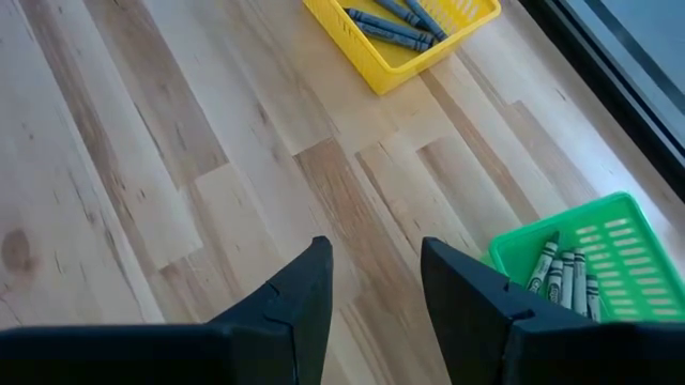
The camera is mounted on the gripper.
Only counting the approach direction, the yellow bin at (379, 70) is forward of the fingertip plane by 17.7 cm.
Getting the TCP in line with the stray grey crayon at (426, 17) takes 5.9 cm right and 9.4 cm up.
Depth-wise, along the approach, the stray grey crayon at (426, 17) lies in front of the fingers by 25.4 cm.
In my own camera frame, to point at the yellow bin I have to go up.
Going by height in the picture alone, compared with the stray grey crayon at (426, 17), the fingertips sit lower.
